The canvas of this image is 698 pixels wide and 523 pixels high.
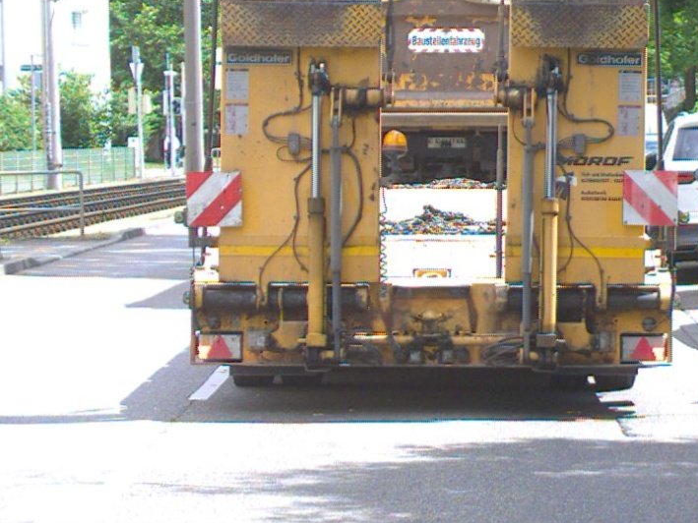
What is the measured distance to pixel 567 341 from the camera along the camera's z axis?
17.2 metres

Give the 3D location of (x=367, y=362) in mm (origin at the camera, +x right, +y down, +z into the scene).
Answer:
(98, 514, 17357)

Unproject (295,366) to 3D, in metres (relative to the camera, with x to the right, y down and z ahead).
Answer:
(-0.27, 0.54, 17.49)

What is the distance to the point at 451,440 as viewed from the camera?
54.5 feet

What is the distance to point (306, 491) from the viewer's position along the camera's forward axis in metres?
14.1

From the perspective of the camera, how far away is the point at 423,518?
13322 mm

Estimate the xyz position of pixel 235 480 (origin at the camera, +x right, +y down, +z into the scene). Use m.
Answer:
(-0.49, 0.94, 14.56)

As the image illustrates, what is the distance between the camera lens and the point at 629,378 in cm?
1878

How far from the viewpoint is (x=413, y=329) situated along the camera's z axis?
1743 cm

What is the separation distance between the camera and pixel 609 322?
1738cm

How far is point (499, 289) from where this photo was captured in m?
17.4

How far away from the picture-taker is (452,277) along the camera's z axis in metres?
17.7
